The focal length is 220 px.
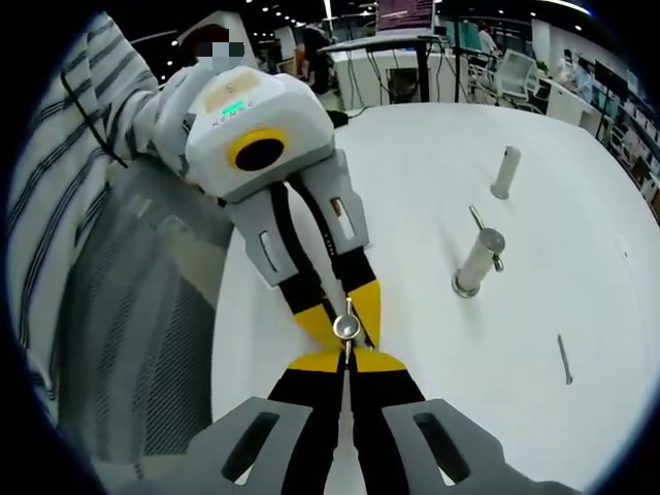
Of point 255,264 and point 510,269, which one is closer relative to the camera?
point 255,264

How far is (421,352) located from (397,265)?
0.256 ft

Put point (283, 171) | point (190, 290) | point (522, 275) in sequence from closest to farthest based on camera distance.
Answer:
point (283, 171)
point (522, 275)
point (190, 290)

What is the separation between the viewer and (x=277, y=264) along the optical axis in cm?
13.0

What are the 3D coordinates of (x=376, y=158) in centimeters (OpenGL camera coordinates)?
(5.3, 13.4, -28.7)

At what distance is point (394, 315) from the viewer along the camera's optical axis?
0.541 ft

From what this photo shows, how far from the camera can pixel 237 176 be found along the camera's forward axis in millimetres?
96

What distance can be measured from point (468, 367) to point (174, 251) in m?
0.317

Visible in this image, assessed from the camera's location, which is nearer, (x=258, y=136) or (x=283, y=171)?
(x=258, y=136)

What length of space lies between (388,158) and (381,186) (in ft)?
0.212

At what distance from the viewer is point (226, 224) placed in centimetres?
26.7

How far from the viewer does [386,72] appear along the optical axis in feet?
4.599

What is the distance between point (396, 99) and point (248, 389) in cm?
246.4

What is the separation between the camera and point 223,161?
7.7 cm

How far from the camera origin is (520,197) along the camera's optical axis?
202 mm

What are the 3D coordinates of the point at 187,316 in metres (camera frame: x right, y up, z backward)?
(-0.175, -0.073, -0.200)

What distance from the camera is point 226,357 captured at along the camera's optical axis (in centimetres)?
16.7
